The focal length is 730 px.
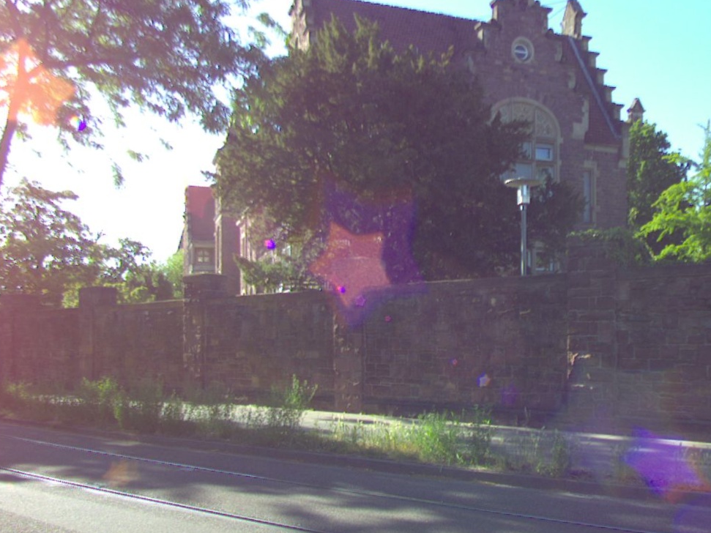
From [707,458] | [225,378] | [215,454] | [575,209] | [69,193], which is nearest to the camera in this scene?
[707,458]

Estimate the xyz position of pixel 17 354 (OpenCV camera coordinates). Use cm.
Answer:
(-1018, 263, 2284)

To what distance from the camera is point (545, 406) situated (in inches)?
420

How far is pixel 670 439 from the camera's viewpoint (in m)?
9.20

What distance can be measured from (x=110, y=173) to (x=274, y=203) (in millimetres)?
4900

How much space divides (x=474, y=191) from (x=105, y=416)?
397 inches

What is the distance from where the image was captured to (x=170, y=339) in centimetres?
1732

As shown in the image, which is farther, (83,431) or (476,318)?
(83,431)

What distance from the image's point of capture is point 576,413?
33.5ft

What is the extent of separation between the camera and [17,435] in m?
12.8

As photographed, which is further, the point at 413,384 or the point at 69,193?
the point at 69,193

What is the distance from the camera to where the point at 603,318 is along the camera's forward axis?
10.0m

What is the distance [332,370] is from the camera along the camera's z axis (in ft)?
45.0

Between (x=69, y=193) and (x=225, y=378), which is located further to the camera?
(x=69, y=193)

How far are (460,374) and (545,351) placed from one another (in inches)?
63.5

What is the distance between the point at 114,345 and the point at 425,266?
8186mm

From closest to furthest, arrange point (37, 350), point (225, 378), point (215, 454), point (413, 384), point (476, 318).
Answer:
point (215, 454), point (476, 318), point (413, 384), point (225, 378), point (37, 350)

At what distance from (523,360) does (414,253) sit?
9.01 metres

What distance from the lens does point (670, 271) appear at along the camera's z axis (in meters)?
9.54

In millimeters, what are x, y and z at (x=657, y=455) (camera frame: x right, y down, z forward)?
(3523, 2127, 8128)

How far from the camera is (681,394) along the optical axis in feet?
30.6

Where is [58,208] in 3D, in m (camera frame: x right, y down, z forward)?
(-18.33, -3.42, 47.42)

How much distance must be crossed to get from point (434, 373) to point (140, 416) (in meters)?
4.75
